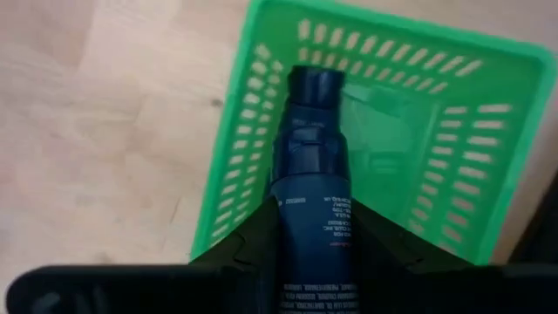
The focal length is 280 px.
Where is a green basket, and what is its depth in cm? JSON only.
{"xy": [419, 105], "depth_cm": 15.8}
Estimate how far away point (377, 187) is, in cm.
16.4
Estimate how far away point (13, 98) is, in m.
0.177
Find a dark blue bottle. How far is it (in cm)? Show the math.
Location: (310, 182)
Opposite edges: (271, 193), (349, 188)
Apparent span = sqrt((349 - 271)**2 + (193 - 188)**2) = 78 px
Actual span ~ 2.6 cm
Depth = focal length * actual span / apparent span = 280 * 2.6 / 78 = 9.3 cm
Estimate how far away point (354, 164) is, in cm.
16.3
